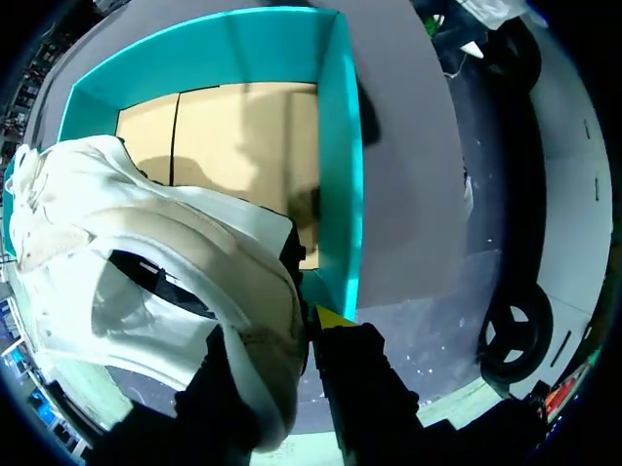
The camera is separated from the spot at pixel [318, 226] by 11 inches.
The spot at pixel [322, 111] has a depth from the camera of 9 inches.
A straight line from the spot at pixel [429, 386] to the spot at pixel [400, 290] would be 89 inches long.
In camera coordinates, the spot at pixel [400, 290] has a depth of 13 inches.
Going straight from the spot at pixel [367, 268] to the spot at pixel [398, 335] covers 52 inches.
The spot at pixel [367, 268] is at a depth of 12 inches.
